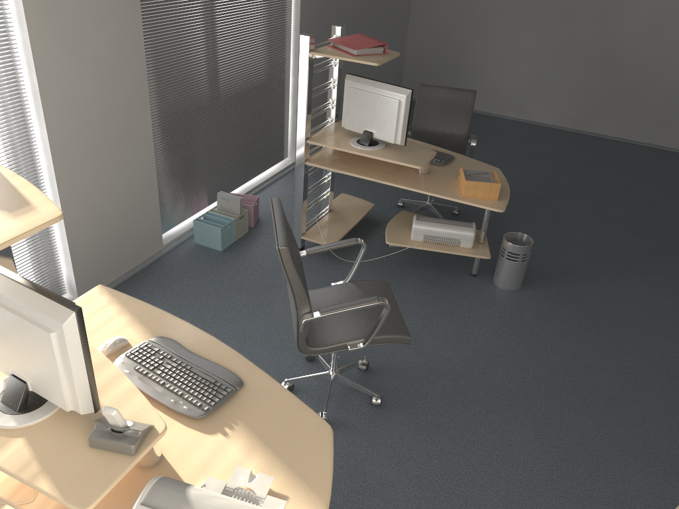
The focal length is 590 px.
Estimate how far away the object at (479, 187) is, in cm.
387.5
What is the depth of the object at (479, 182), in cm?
384.6
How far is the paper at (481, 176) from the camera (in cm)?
385.6
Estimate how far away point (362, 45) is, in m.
3.801
